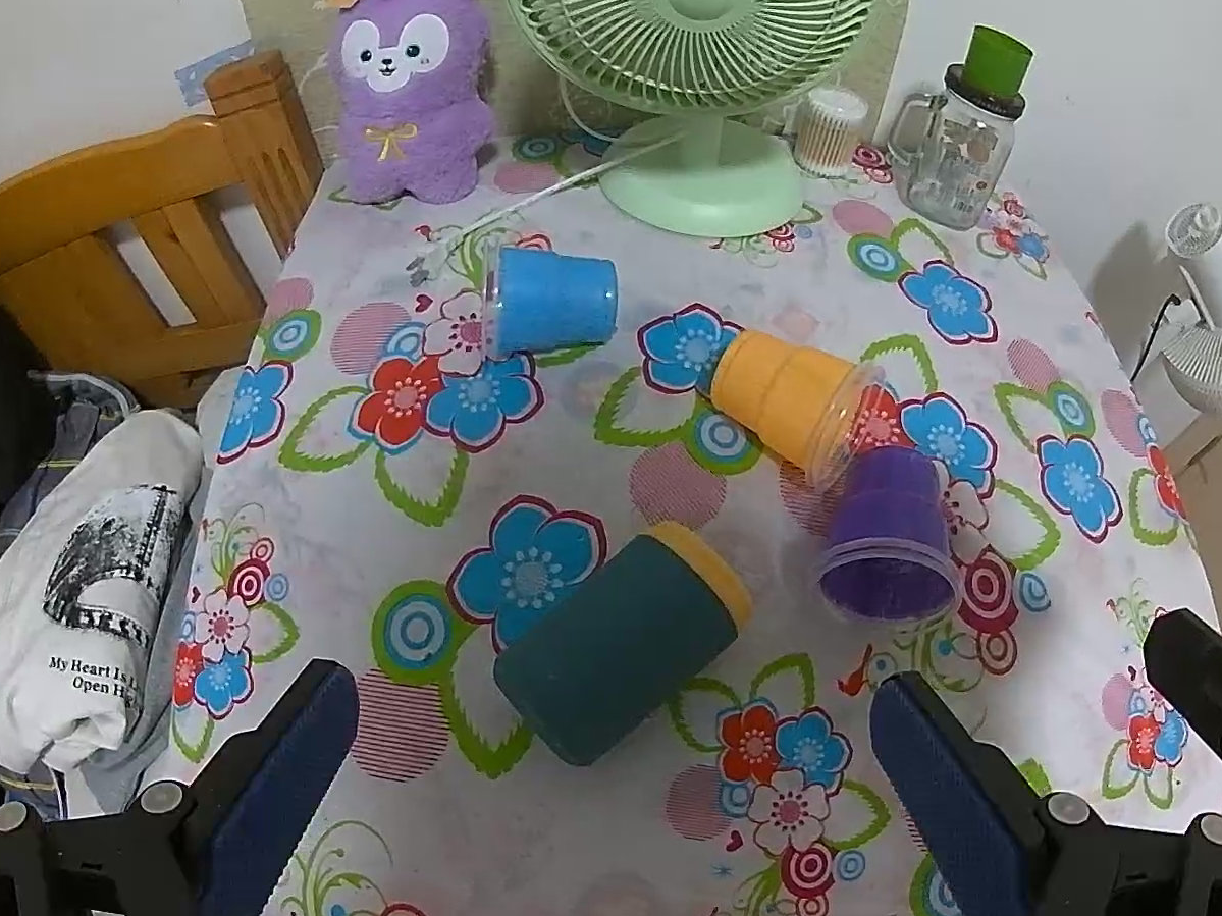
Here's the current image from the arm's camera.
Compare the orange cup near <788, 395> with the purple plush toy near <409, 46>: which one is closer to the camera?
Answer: the orange cup
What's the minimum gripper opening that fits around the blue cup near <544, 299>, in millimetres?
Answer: around 80 mm
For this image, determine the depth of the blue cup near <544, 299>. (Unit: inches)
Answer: around 14.0 in
